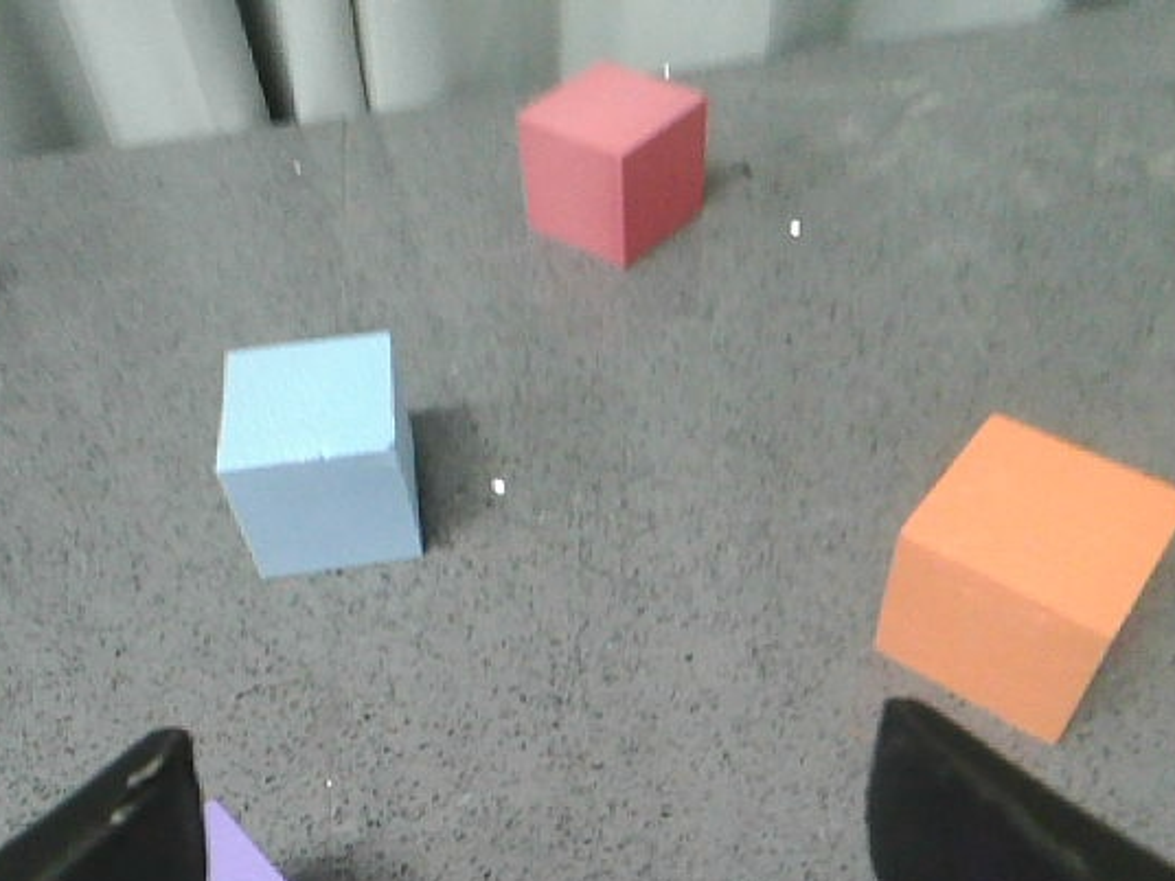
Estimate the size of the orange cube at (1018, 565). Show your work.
True size ≈ 8.2 cm
Edge pixels: (950, 690), (1083, 450)
Size in pixels = sqrt((1083 - 950)^2 + (690 - 450)^2) = 274 px
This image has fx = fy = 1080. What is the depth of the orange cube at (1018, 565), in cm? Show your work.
Distance from the camera = focal length * true size / size in pixels = 1080 * 8.2 / 274 = 32.3 cm
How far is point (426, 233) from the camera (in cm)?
53.3
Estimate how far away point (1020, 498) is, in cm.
31.2
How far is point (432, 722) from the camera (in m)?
0.353
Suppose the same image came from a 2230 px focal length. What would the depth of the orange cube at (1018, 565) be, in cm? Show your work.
Distance from the camera = focal length * true size / size in pixels = 2230 * 8.2 / 274 = 66.7 cm
